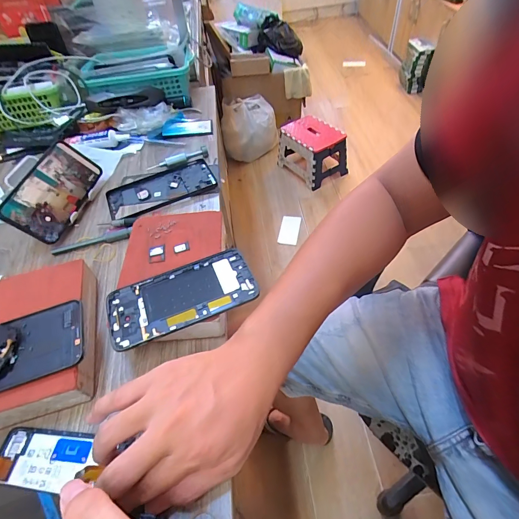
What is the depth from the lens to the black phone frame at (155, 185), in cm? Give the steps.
Opposite edges: (108, 208), (212, 172)
Physical size parallel to the image plane ≈ 17.4 cm
Size in pixels = √((212 − 108)² + (208 − 172)²) = 110 px
Focal length ≈ 330 px
Distance from the camera = focal length × physical size / size in pixels = 330 × 17.4 / 110 = 52.2 cm
